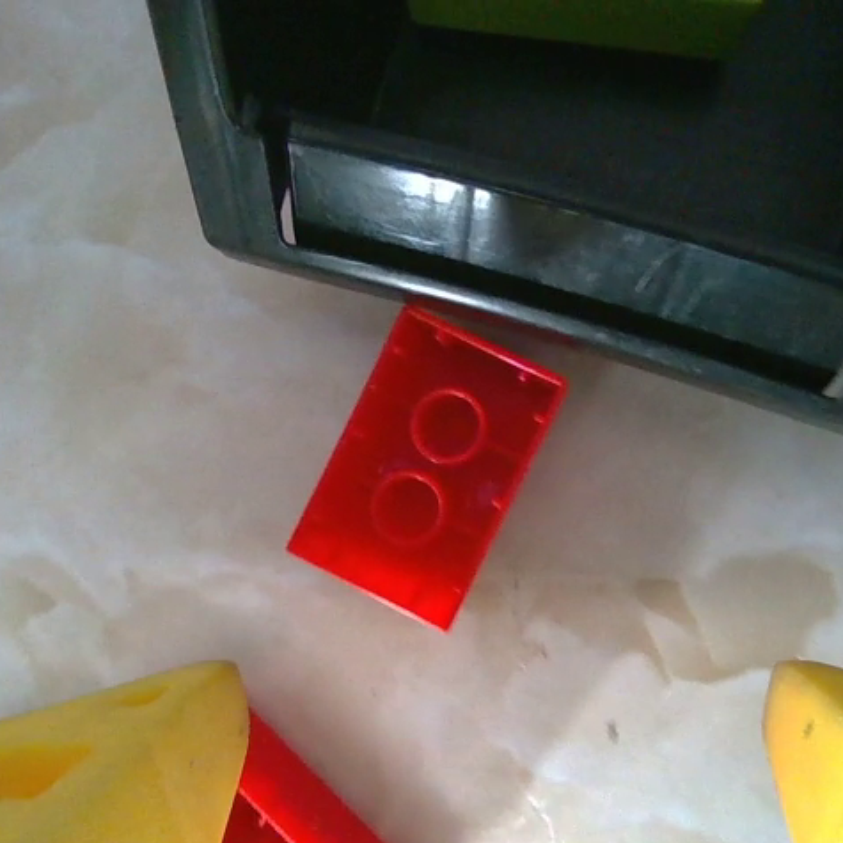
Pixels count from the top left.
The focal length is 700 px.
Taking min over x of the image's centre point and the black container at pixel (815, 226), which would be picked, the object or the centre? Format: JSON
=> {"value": "the centre"}
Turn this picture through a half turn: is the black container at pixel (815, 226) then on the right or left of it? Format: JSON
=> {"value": "left"}
